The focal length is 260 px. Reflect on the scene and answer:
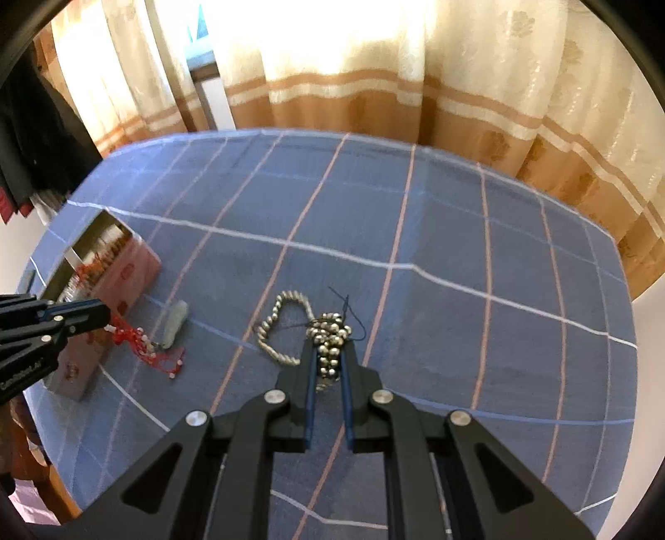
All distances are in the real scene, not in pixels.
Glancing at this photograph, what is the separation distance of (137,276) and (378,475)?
0.27 meters

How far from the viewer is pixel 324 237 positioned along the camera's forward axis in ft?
0.72

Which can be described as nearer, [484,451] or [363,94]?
[484,451]

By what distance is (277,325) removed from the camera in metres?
0.18

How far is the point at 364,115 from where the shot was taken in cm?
59.0

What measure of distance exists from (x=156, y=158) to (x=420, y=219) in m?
0.46

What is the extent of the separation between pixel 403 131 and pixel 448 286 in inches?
21.47

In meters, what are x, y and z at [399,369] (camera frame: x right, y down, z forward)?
(0.049, 0.057, 0.158)

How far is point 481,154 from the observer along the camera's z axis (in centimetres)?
49.6

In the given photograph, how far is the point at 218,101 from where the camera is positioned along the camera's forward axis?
690 millimetres

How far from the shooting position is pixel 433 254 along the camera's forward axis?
0.20 metres

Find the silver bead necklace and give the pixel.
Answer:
[330, 332]

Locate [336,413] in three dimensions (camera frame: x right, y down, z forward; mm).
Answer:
(7, 83, 148)

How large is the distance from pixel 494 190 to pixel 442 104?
387 millimetres

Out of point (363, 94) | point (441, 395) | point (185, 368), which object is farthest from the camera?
point (363, 94)

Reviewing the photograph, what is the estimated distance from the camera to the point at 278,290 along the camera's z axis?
0.651ft

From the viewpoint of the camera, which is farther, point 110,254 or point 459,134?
point 459,134

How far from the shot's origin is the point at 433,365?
0.517 ft
